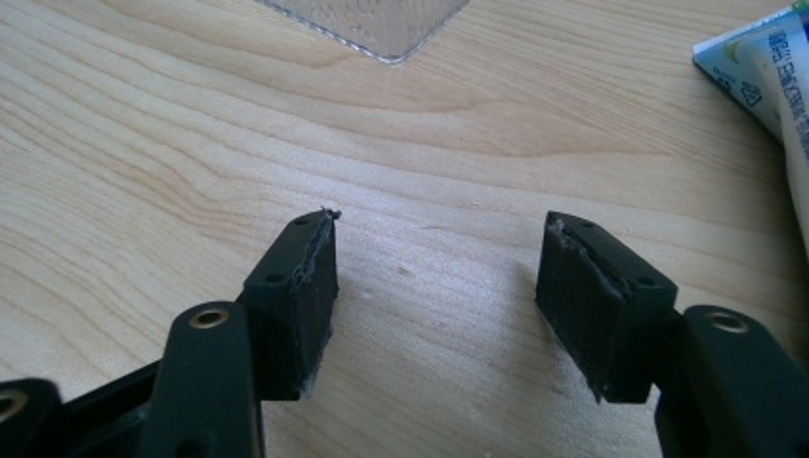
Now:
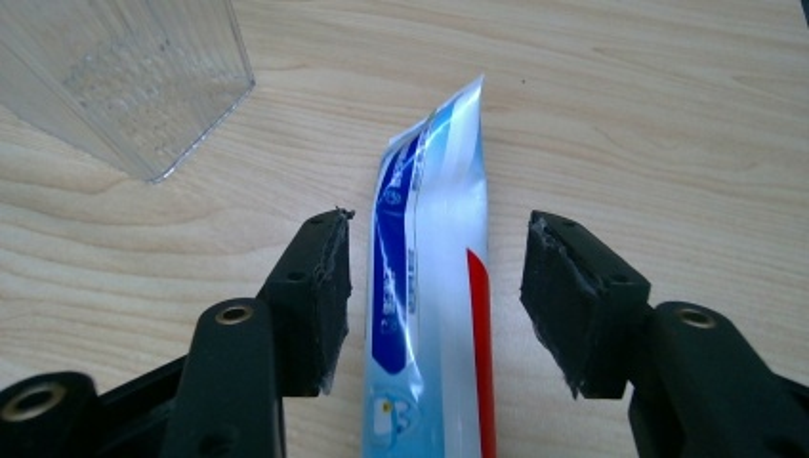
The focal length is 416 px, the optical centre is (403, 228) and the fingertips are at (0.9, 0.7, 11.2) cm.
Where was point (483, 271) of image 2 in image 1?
out of view
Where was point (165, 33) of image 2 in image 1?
out of view
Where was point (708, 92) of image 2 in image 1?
out of view
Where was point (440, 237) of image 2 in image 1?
out of view
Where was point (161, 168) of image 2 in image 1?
[399, 48]
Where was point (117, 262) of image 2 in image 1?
[360, 148]
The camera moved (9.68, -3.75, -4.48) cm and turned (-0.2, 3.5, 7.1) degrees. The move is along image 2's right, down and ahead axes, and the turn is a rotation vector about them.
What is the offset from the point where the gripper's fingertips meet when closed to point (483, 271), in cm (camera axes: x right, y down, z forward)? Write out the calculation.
Same point in image 1: out of view, so can't triangulate
Depth by eye ≈ 14.5 cm
Right of the camera = (x − centre x) × depth / focal length = (483 − 403) × 14.5 / 416 = 2.8 cm
Down from the camera = (y − centre y) × depth / focal length = (271 − 228) × 14.5 / 416 = 1.5 cm
Offset = (right, down, depth) − fingertips = (2.8, 1.5, 14.5) − (0.9, 0.7, 11.2) = (1.9, 0.8, 3.3) cm
Would closing now pinch that exact spot? no
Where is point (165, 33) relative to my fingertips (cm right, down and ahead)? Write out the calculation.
Same point in image 1: out of view, so can't triangulate
Depth by eye ≈ 16.2 cm
Right of the camera ≈ -9.4 cm
Down from the camera ≈ -7.7 cm
Offset = (right, down, depth) − fingertips = (-9.4, -7.7, 16.2) − (0.9, 0.7, 11.2) = (-10.3, -8.4, 5.0) cm
Would closing now pinch that exact spot? no
